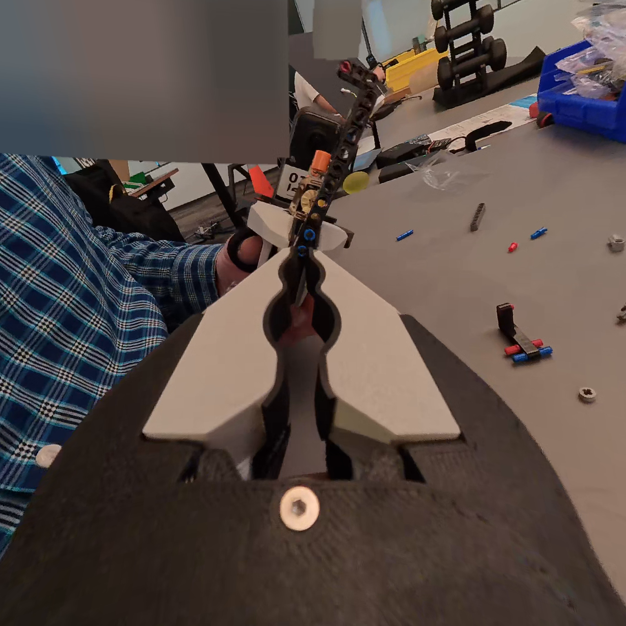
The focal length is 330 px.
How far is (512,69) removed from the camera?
91.3 cm

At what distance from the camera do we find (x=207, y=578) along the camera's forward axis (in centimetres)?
4.6

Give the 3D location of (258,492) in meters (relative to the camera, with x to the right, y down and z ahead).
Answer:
(-0.009, 0.027, 0.054)

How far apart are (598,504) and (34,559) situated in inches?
8.34

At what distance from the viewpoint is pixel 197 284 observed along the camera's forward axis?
0.312 meters

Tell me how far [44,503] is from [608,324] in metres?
0.299

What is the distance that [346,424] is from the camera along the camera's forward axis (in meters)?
0.073

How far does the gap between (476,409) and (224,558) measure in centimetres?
5.4

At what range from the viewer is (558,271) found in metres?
0.281

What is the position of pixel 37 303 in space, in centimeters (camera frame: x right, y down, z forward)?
(-15.2, -0.7, 17.7)

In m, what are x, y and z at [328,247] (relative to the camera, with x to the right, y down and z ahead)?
(0.008, -0.037, 0.175)

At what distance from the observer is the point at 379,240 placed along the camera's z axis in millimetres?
444

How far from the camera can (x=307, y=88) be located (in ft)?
5.371

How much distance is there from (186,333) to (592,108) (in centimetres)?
56.9

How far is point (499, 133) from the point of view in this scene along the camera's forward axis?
24.93 inches

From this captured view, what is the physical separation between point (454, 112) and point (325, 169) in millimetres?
1022

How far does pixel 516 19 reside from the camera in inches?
142.00

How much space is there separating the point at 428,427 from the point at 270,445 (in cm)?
20.1
